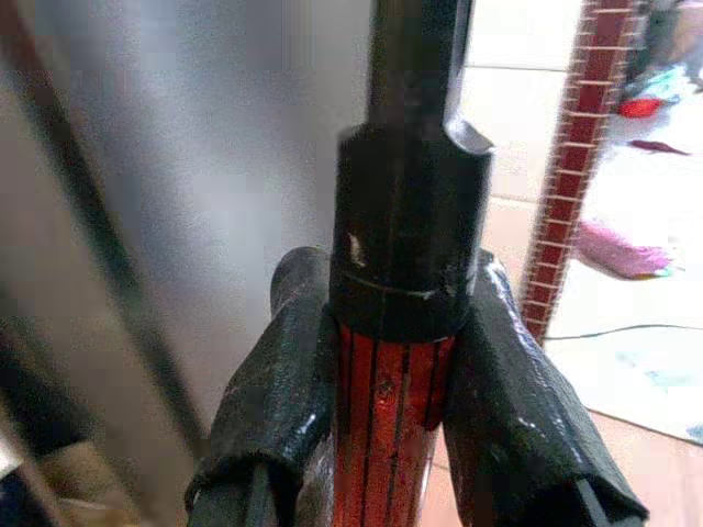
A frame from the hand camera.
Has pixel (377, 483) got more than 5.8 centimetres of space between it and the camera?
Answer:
yep
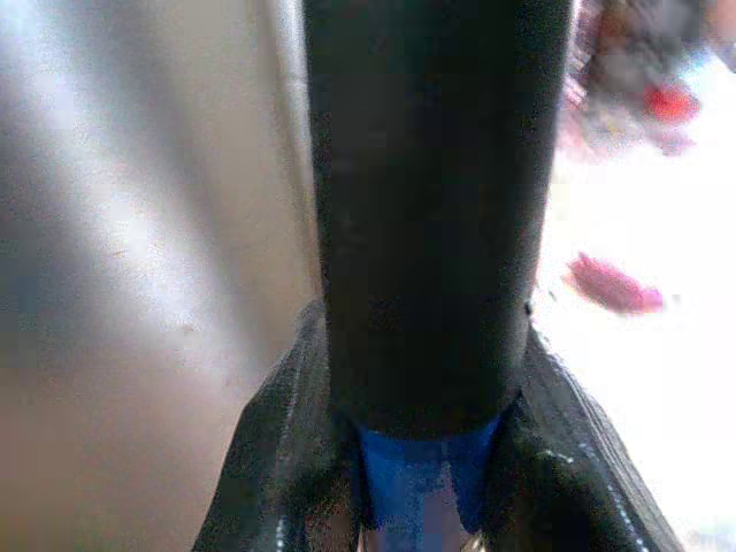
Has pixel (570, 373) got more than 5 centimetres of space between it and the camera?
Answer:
yep
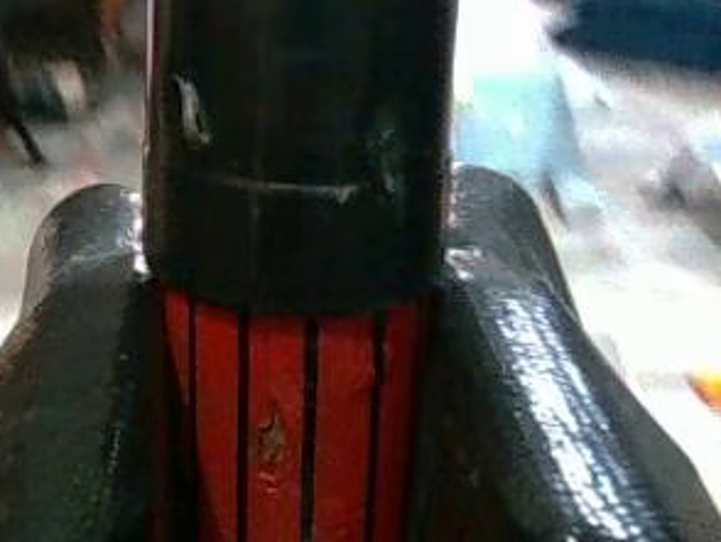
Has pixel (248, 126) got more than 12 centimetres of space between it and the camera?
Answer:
nope
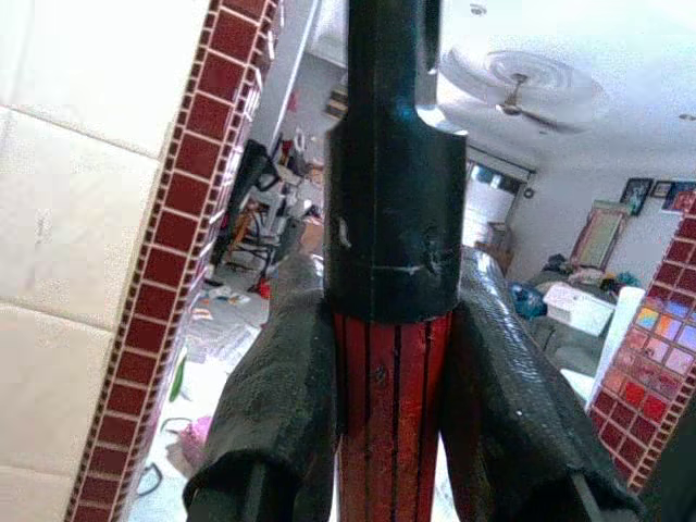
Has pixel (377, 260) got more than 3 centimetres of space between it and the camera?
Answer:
yep
